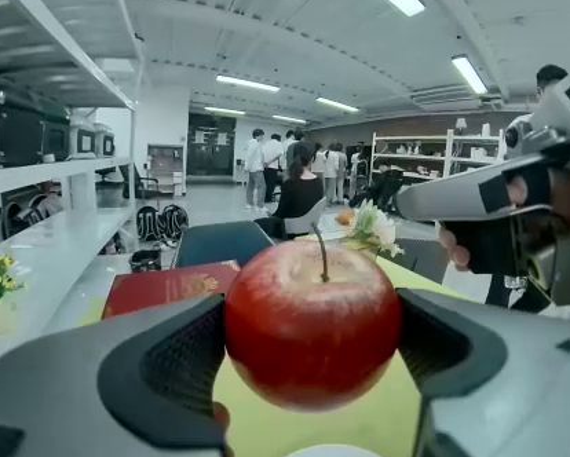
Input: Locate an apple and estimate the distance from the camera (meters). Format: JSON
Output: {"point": [313, 321], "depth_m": 0.05}
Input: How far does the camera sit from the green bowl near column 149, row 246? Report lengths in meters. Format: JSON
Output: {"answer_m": null}
